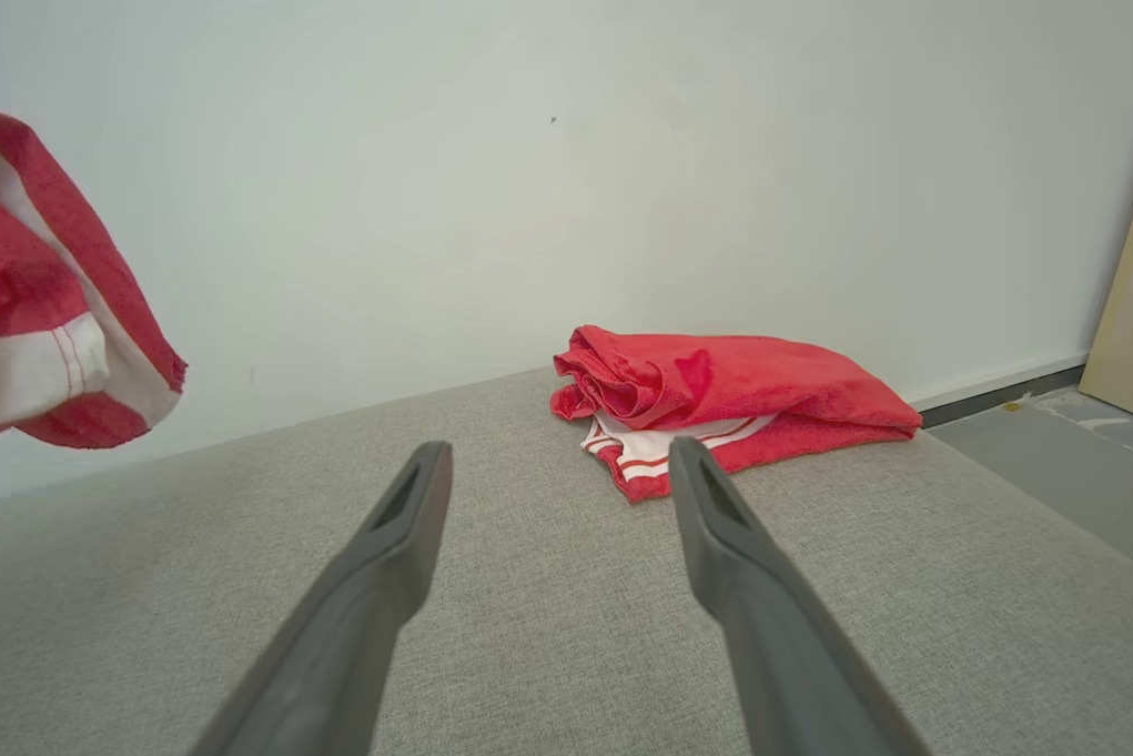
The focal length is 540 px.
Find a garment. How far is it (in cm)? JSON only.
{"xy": [764, 395], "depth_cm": 32.0}
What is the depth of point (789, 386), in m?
0.323
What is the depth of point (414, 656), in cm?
22.6
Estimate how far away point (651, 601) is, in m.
0.243
